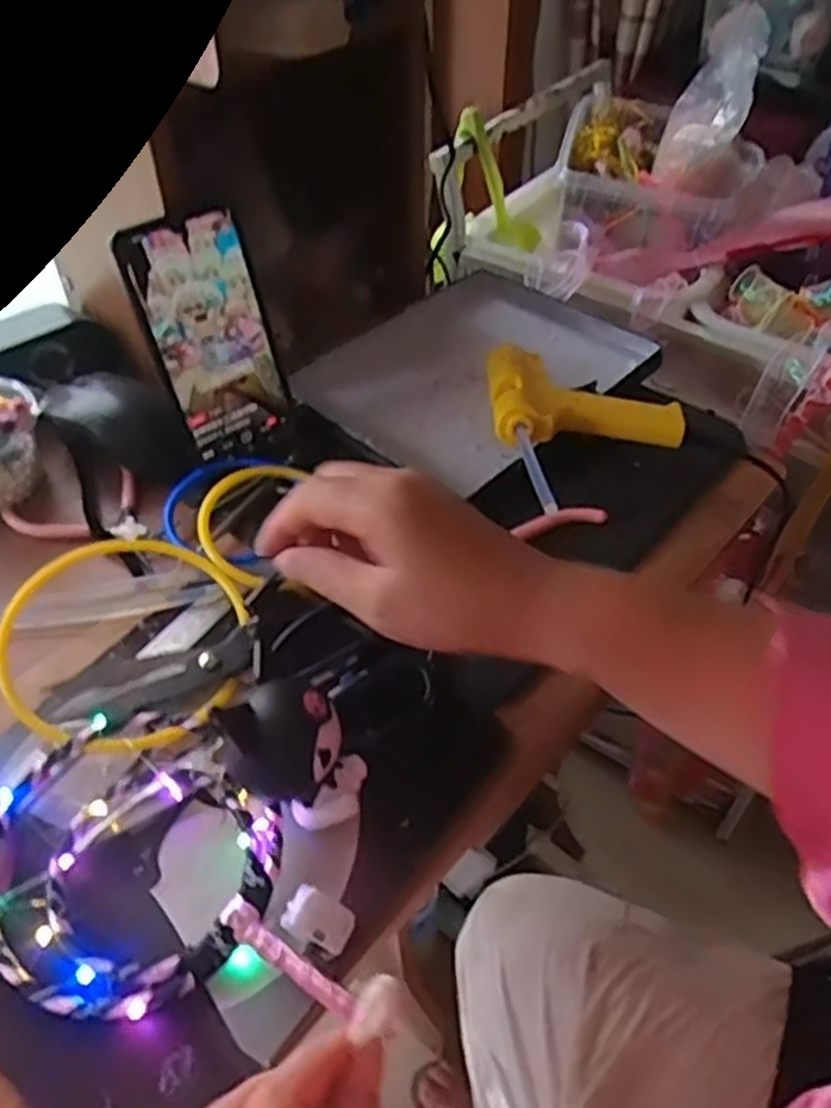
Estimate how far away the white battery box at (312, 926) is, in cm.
34.3
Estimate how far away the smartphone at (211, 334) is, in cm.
51.5
